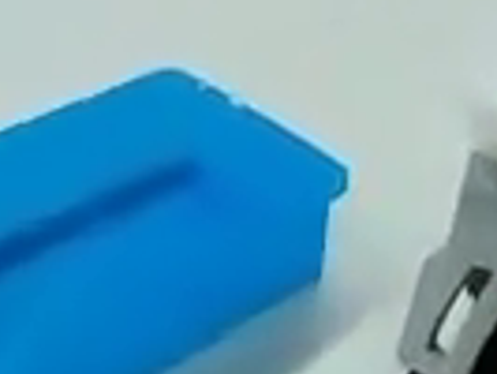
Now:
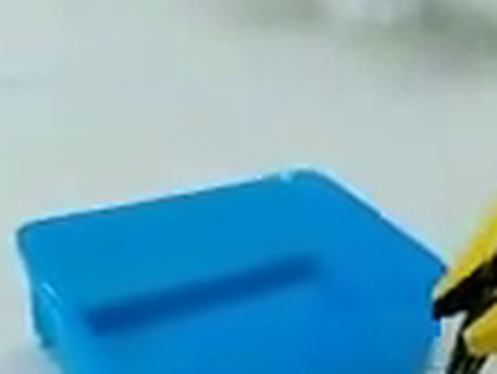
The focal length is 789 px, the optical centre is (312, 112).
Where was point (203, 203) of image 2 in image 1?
[54, 126]
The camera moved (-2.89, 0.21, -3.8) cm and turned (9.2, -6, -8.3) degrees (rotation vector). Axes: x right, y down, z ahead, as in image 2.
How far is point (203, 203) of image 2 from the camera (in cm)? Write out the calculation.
In image 1: (54, 126)
Lens distortion: too large to triangulate
Estimated depth: about 37.6 cm
